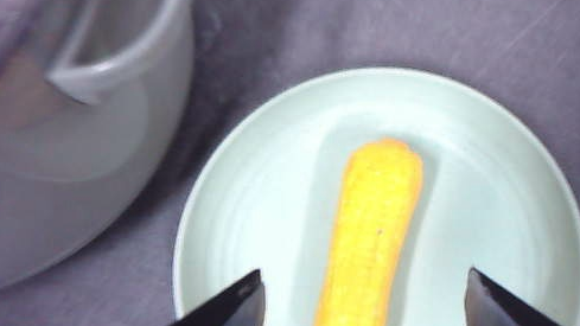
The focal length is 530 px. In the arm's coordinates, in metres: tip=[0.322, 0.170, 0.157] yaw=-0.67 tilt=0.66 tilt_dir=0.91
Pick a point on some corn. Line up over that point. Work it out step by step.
Corn: at (364, 270)
Going straight down, the gripper lands at: (365, 308)
Error right in the picture ≈ -0.002 m
Error up in the picture ≈ 0.017 m
Picture right, in the arm's axes = (cos(yaw), sin(yaw)) = (cos(-0.67), sin(-0.67)) = (0.784, -0.621)
Picture up, in the arm's axes = (-sin(yaw), cos(yaw)) = (0.621, 0.784)
Move = error right × picture right + error up × picture up = -0.002 × (0.784, -0.621) + 0.017 × (0.621, 0.784) = (0.009, 0.015) m
New position = tip + move = (0.322, 0.170) + (0.009, 0.015) = (0.331, 0.185) m
Length of the move = √(0.009² + 0.015²) = 0.017 m
Lined up before the move (within 0.02 m)? 0.017 < 0.02, so yes
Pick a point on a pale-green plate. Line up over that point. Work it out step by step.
Pale-green plate: at (512, 195)
Going straight down, the gripper lands at: (365, 308)
Error right in the picture ≈ 0.076 m
Error up in the picture ≈ 0.060 m
Picture right, in the arm's axes = (cos(yaw), sin(yaw)) = (cos(-0.67), sin(-0.67)) = (0.784, -0.621)
Picture up, in the arm's axes = (-sin(yaw), cos(yaw)) = (0.621, 0.784)
Move = error right × picture right + error up × picture up = 0.076 × (0.784, -0.621) + 0.060 × (0.621, 0.784) = (0.097, 0.000) m
New position = tip + move = (0.322, 0.170) + (0.097, 0.000) = (0.419, 0.170) m
Length of the move = √(0.097² + 0.000²) = 0.097 m
Lined up before the move (within 0.02 m)? 0.097 ≥ 0.02, so no
